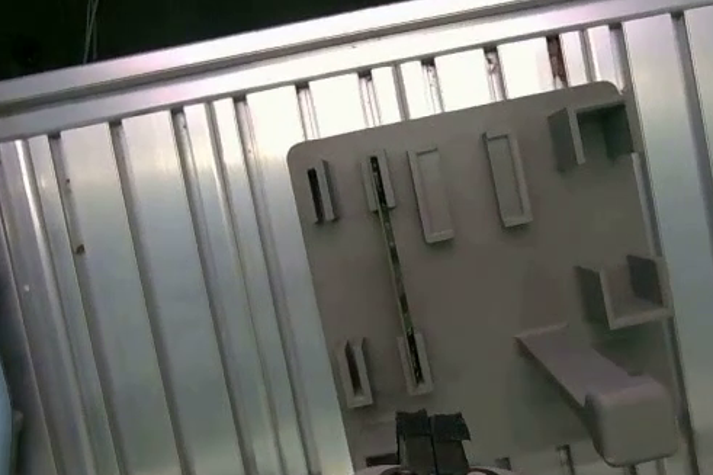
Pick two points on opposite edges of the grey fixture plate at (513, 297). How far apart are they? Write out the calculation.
Physical size ~ 23.1 cm
Edge pixels: (456, 112), (527, 471)
Size in the image = sqrt((527 - 456)**2 + (471 - 112)**2) = 366 px
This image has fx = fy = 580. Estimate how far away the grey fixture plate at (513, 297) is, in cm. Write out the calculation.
Depth = focal length * physical size / size in the image = 580 * 23.1 / 366 = 36.6 cm
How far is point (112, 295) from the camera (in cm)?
36.1
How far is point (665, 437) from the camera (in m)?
0.217
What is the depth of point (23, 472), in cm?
36.3
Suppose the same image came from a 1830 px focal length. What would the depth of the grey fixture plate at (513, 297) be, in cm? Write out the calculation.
Depth = focal length * physical size / size in the image = 1830 * 23.1 / 366 = 115.5 cm
